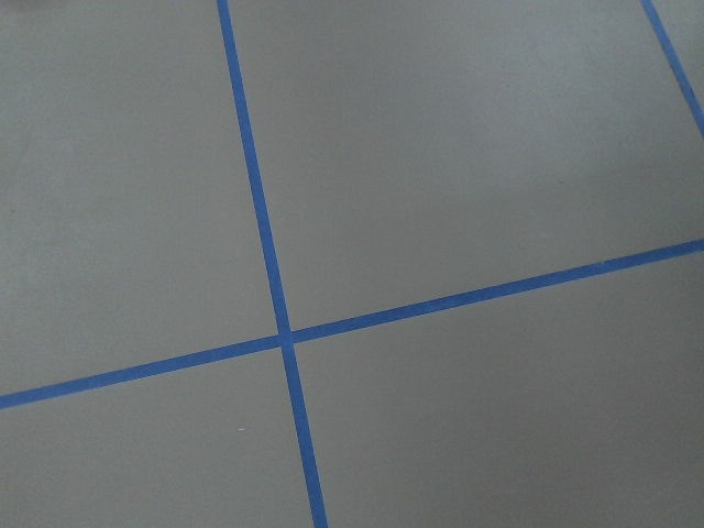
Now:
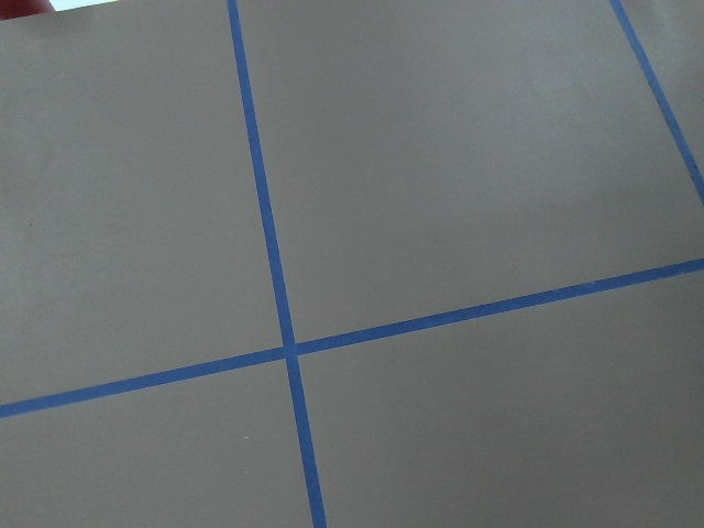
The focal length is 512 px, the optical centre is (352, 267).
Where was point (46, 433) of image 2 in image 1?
[36, 428]
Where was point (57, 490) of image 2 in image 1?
[49, 485]
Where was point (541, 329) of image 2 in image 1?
[548, 312]
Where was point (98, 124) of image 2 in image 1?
[79, 103]
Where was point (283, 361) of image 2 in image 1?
[278, 349]
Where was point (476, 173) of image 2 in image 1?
[479, 148]
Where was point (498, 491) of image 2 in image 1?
[503, 480]
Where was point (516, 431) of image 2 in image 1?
[521, 419]
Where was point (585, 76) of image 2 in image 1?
[595, 41]
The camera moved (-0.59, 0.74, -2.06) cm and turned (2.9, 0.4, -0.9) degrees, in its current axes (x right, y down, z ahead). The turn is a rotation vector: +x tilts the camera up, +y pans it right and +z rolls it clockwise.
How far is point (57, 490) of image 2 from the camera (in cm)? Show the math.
Match in image 1: (49, 485)
Lens distortion: small
Corrected for the turn = (49, 485) rotated by (-2.9, -0.4, 0.9) degrees = (33, 512)
Shift in x = 33 − 57 = -24 px
Pixels from centre = 33 − 352 = -319 px
Depth = (focal length × move right − pixels from centre × move ahead) ÷ shift = (512 × (-0.59) − (-319) × (-2.06)) ÷ (-24) = (-302.08 − 657.14) ÷ (-24) = -959.22 ÷ (-24) = 40.0 cm
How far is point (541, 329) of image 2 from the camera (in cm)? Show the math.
Match in image 1: (548, 312)
Lens distortion: small
Corrected for the turn = (548, 312) rotated by (-2.9, -0.4, 0.9) degrees = (544, 341)
Shift in y = 341 − 329 = 12 px
Pixels from centre = 341 − 267 = 74 px
Depth = (focal length × move down − pixels from centre × move ahead) ÷ shift = (512 × 0.74 − 74 × (-2.06)) ÷ 12 = (378.88 − (-152.44)) ÷ 12 = 531.32 ÷ 12 = 44.3 cm
